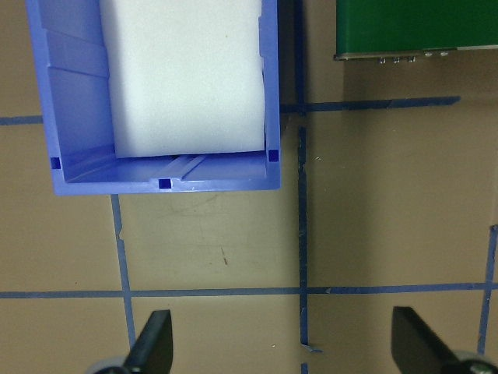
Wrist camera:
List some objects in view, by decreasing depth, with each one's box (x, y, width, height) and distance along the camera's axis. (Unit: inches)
- white foam sheet: [100, 0, 165, 157]; 15.5 in
- green box: [336, 0, 162, 59]; 13.3 in
- blue plastic bin: [26, 0, 255, 195]; 12.9 in

